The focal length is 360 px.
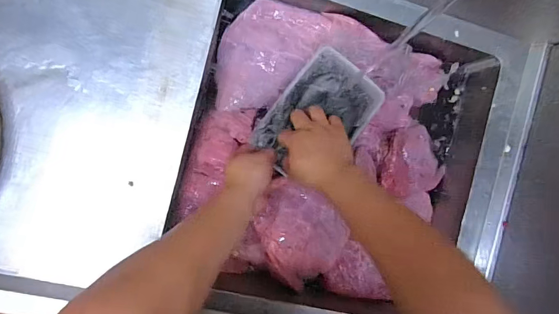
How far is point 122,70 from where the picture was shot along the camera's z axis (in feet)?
1.621

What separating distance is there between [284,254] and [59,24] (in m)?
0.462

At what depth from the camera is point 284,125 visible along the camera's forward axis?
1.822 ft

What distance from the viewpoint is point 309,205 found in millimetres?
608

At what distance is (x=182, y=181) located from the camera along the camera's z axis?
0.567 metres

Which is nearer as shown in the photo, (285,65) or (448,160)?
(285,65)

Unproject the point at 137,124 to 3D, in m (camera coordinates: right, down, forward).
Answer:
(-0.196, -0.045, 0.504)

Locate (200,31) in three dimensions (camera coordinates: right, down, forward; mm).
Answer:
(-109, -173, 503)

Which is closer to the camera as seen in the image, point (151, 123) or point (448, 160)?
point (151, 123)

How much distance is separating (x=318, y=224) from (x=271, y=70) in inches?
10.54

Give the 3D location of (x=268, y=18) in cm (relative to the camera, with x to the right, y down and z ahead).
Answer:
(-1.8, -22.2, 58.1)

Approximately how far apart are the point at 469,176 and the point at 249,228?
14.83 inches

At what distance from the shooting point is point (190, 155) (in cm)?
57.0

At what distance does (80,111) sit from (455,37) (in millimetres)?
569

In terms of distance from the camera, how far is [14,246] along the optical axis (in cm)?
48.8

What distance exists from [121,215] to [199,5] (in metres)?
0.309

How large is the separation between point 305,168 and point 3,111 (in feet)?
1.296

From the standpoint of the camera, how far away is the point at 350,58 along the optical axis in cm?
59.2

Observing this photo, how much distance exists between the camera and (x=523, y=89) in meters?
0.586

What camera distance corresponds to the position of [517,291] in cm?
58.4

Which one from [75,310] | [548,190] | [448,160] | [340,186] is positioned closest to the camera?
[75,310]

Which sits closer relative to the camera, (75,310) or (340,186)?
(75,310)

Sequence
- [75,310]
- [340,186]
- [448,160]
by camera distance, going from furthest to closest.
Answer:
[448,160] > [340,186] > [75,310]
